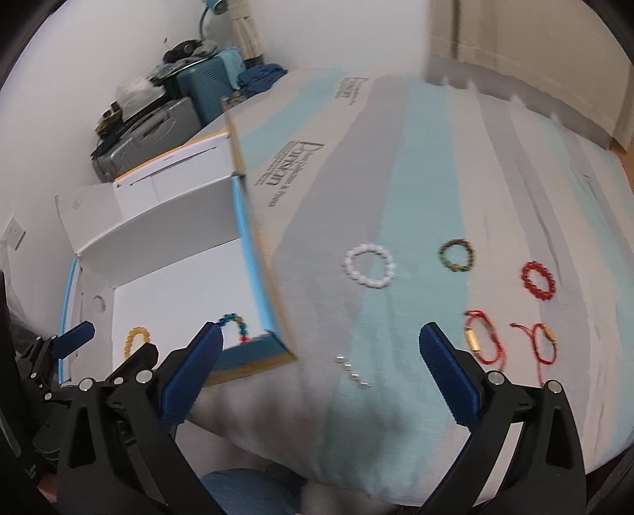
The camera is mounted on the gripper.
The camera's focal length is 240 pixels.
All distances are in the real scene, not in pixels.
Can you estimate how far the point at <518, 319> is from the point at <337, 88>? 98 centimeters
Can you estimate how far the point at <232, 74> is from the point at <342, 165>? 90 centimeters
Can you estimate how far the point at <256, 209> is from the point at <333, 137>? 32 centimeters
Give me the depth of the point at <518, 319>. 27 centimeters
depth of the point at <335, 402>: 25 centimeters
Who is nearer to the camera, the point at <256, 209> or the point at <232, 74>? The point at <256, 209>
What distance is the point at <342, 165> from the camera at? 51 centimeters
